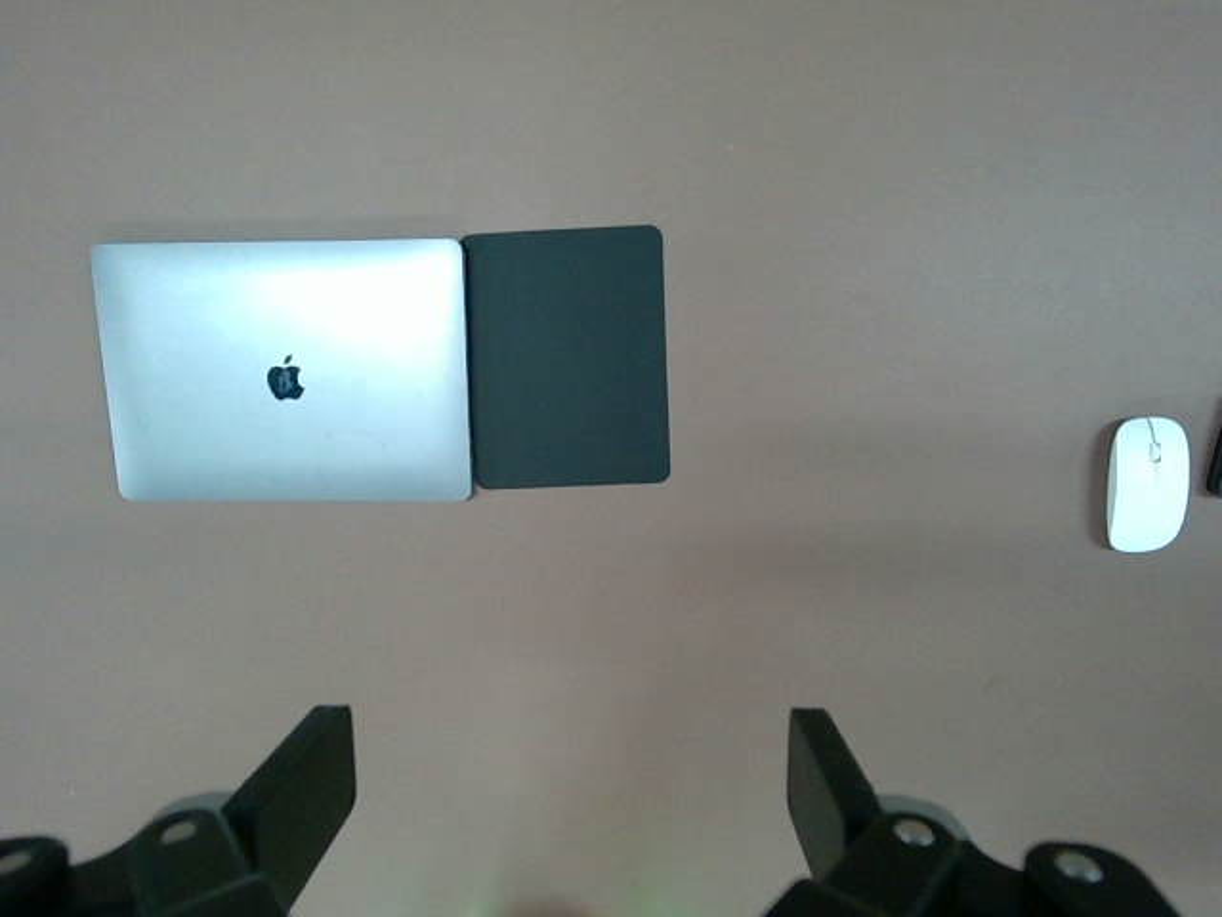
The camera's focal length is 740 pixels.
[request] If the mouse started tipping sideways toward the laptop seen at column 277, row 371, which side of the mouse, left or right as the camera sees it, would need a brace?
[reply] left
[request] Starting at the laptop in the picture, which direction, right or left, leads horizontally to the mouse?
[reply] right
